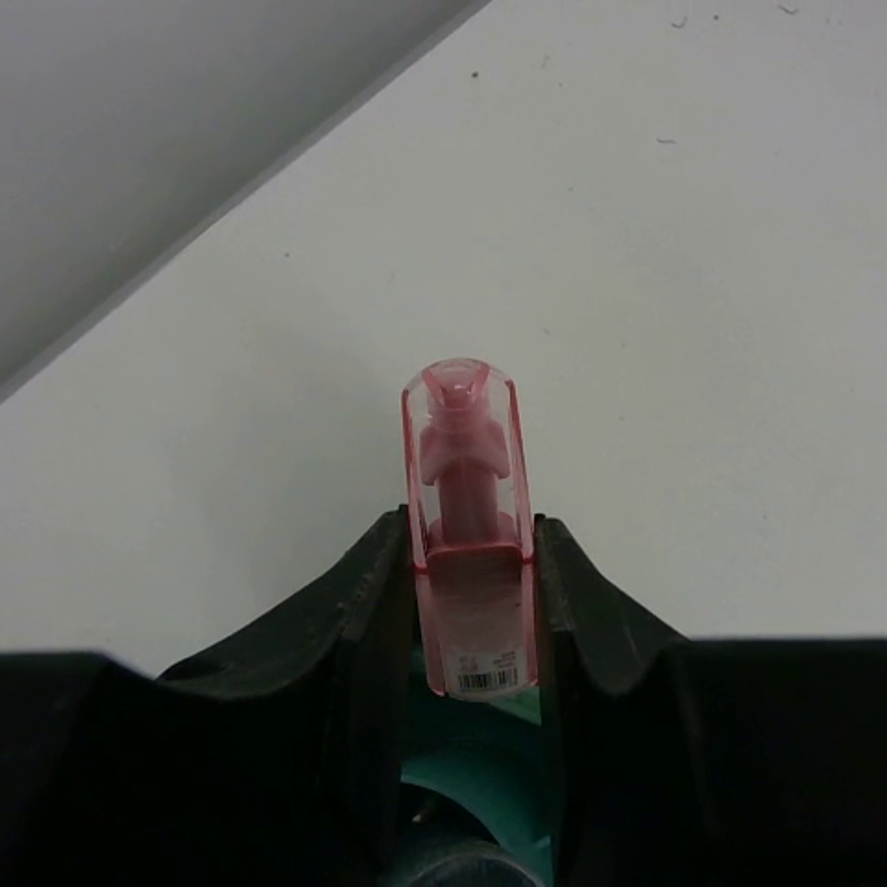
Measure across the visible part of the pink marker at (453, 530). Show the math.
Real span ≈ 2.3 cm
Opposite edges: (410, 534), (530, 524)
Span in pixels = √((530 − 410)² + (534 − 524)²) = 120 px
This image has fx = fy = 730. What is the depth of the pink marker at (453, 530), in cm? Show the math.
Depth = focal length × real span ÷ span in pixels = 730 × 2.3 ÷ 120 = 14.0 cm
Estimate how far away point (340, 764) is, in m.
0.077
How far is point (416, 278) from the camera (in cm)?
32.9
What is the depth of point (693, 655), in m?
0.035
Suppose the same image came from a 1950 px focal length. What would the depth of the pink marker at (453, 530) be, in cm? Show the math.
Depth = focal length × real span ÷ span in pixels = 1950 × 2.3 ÷ 120 = 37.4 cm
